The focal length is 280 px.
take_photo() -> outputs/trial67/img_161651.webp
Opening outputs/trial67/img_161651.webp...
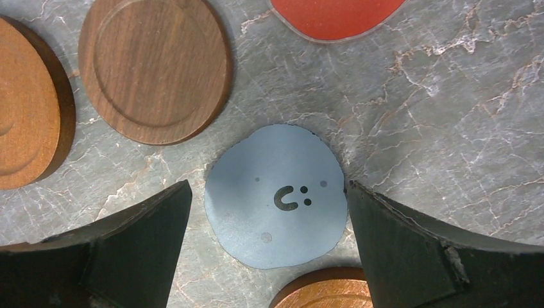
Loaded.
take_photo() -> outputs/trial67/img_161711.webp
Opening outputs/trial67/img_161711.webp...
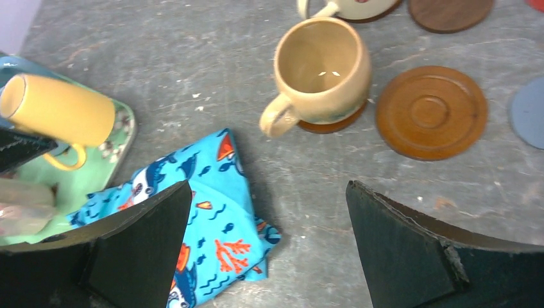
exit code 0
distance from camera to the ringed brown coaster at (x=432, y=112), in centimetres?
30.4 cm

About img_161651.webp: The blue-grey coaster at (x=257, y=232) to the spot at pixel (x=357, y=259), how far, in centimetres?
6.1 cm

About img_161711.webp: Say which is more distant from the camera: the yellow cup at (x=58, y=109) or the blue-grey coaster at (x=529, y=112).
the yellow cup

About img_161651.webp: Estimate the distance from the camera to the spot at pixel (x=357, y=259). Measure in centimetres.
16.1 cm

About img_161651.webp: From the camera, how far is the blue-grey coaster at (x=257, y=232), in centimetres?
16.6 cm

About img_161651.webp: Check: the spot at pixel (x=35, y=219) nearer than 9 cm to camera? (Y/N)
N

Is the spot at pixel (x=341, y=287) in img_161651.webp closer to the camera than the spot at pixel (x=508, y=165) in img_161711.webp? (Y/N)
Y

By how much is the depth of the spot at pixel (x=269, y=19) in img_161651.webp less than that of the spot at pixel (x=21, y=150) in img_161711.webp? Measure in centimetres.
17.9 cm

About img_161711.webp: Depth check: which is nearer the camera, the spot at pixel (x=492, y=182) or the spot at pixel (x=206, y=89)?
the spot at pixel (x=492, y=182)

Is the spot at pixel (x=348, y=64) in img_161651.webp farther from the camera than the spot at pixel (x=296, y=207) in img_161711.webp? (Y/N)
N

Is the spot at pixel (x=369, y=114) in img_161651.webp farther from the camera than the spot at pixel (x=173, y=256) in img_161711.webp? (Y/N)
Y

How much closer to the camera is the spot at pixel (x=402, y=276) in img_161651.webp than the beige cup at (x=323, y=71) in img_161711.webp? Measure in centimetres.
24.1 cm

